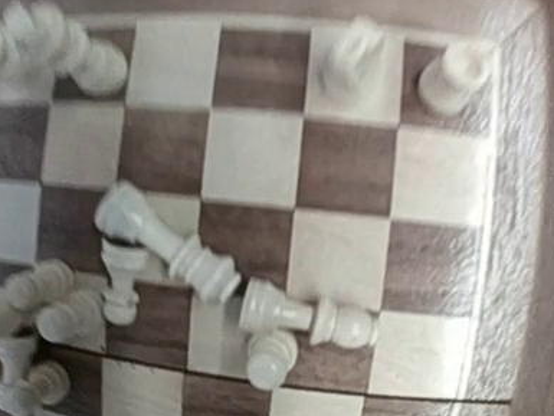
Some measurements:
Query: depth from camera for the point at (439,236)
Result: 14.9 cm
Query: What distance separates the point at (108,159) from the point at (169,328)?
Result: 6.1 cm
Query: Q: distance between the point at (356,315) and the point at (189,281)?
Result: 5.1 cm
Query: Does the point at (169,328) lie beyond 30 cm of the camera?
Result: no
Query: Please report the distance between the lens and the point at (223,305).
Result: 15.5 cm
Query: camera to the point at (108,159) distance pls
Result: 15.9 cm
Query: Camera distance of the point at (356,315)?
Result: 14.2 cm
